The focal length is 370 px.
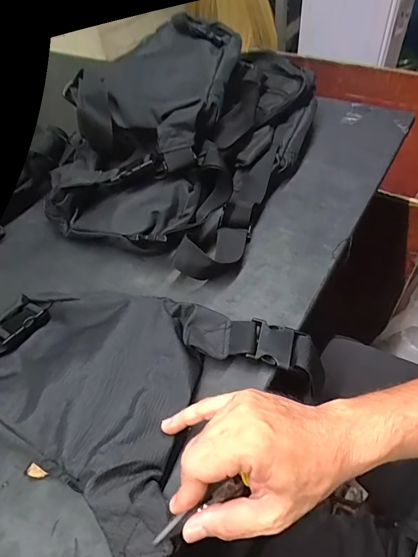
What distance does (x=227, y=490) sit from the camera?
282 millimetres

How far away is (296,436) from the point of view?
0.887 ft

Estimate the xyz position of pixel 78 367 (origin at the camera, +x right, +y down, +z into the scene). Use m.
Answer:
(-0.129, 0.088, 0.366)

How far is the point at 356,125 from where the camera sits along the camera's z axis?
25.29 inches

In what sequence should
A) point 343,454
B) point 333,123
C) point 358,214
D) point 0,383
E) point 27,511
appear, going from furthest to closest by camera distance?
point 333,123, point 358,214, point 0,383, point 27,511, point 343,454

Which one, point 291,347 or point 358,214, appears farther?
point 358,214

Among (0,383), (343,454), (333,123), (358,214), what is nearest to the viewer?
(343,454)

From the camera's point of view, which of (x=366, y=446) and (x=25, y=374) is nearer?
(x=366, y=446)

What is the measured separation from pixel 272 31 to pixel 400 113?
34.20 inches

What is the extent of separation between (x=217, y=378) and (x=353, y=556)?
278mm

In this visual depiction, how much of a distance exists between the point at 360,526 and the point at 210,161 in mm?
479

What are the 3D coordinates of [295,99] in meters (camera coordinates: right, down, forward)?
(0.135, -0.280, 0.583)

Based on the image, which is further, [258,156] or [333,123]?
[333,123]

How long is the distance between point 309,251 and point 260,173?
0.443 ft

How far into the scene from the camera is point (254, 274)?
18.22 inches

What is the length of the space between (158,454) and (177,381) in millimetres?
65

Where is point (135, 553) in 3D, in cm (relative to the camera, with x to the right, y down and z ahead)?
(-5.4, 20.2, 27.4)

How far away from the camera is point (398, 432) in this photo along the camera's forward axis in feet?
0.935

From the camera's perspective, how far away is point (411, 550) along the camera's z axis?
0.362 meters

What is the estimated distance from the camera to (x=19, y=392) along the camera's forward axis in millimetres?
370

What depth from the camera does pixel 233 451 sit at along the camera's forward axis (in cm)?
25.4

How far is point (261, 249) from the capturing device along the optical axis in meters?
0.487

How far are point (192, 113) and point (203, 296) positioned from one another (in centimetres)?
23.7
